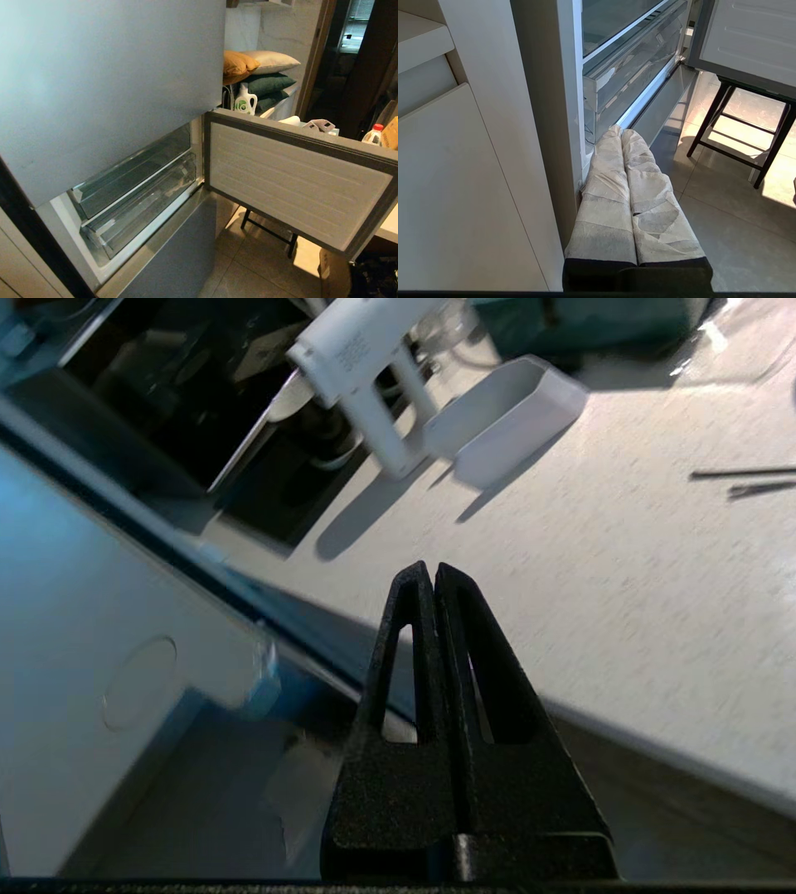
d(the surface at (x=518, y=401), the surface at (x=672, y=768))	383 mm.
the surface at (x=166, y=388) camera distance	759 mm.
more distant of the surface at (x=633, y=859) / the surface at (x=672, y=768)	The surface at (x=633, y=859).
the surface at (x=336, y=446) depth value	700 mm.
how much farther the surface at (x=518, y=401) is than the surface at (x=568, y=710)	167 mm.
